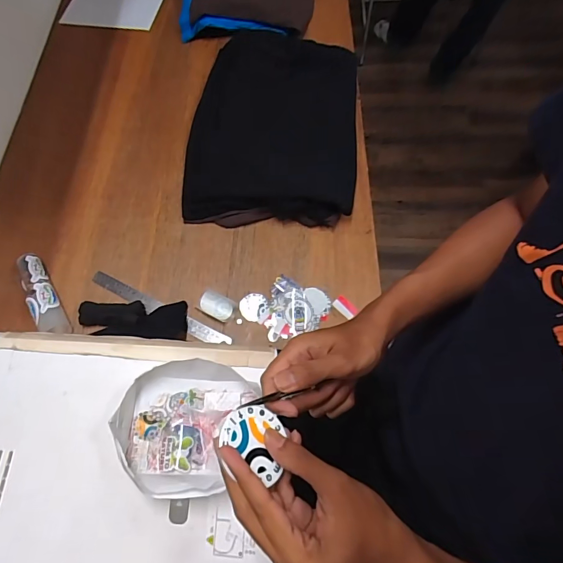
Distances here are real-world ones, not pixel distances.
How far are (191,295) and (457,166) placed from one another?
1552 mm

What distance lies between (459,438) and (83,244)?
74.8 centimetres

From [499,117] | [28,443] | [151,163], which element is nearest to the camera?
[28,443]

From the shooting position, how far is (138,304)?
0.736 metres

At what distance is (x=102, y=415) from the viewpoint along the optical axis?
0.534 metres

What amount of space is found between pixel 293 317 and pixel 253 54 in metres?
0.705

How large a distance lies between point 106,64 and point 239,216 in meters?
0.627

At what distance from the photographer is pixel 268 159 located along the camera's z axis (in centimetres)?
105.7

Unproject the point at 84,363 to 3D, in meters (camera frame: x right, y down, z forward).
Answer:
(-0.294, 0.120, 0.551)

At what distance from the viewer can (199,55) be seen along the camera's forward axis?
3.374 feet

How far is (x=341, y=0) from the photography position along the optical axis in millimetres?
1129

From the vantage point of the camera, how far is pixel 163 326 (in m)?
0.741

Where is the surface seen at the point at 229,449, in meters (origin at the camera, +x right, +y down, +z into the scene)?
(-0.042, 0.127, 0.301)

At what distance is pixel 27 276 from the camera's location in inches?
28.98

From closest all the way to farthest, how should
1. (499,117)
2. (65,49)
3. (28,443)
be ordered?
1. (28,443)
2. (65,49)
3. (499,117)

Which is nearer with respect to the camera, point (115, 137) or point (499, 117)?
point (115, 137)

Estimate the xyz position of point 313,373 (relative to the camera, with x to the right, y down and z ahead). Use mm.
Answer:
(25, 78, 344)

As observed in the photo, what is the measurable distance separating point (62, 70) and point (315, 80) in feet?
2.276

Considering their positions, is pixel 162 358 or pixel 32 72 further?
pixel 32 72

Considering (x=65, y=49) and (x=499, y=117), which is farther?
(x=499, y=117)

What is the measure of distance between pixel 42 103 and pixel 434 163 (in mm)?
1626

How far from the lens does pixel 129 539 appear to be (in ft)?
1.577

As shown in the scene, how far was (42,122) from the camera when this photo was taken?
0.934 m
